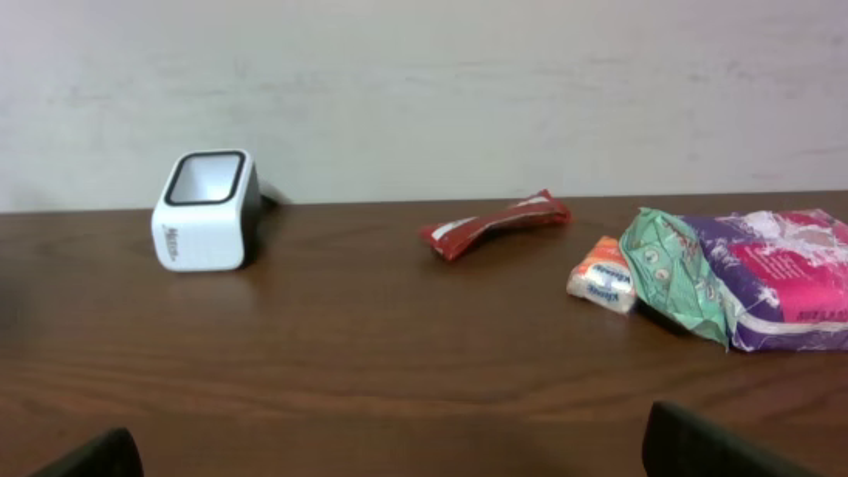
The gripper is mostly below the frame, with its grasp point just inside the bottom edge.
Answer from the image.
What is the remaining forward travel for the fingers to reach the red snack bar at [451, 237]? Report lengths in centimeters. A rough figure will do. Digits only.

38

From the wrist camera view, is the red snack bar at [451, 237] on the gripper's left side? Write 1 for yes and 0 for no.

0

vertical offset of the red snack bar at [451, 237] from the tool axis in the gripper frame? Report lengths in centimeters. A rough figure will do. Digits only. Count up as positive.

-9

